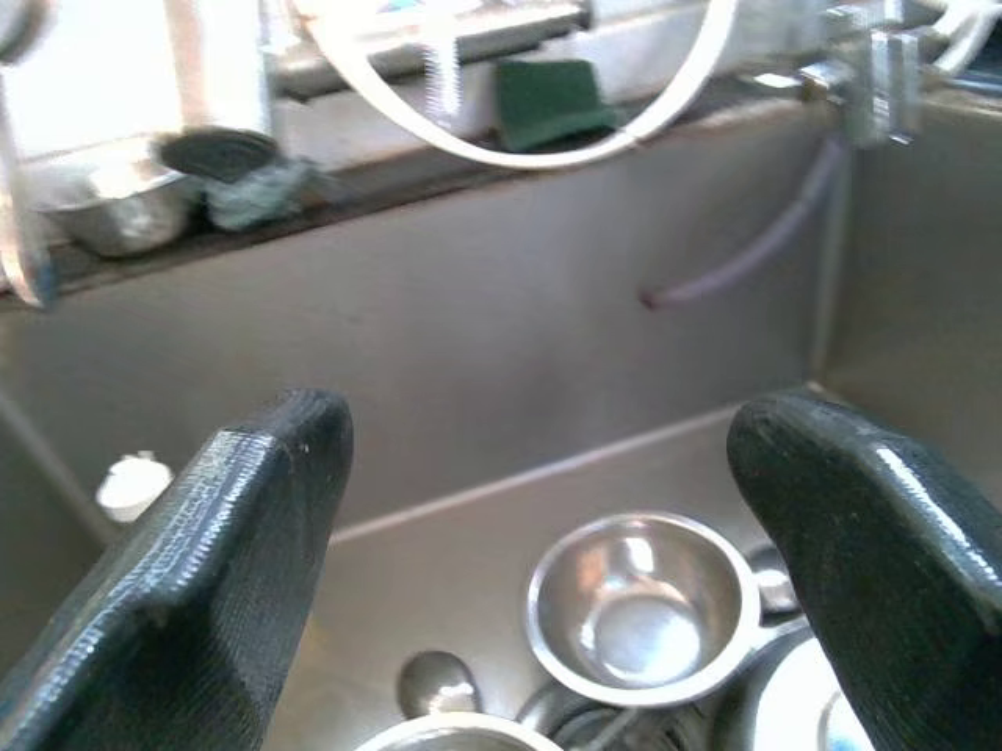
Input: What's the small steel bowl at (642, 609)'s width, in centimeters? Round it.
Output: Close to 12 cm.
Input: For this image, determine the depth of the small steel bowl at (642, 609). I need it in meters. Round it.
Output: Roughly 0.35 m from the viewpoint.
